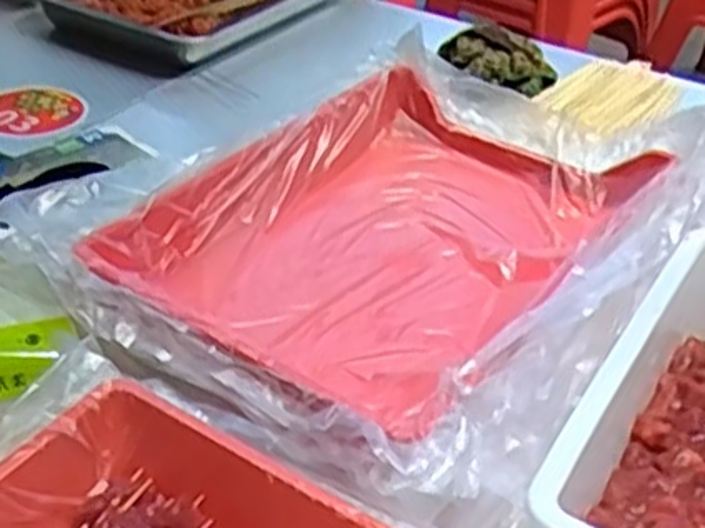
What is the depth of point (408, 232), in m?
0.66
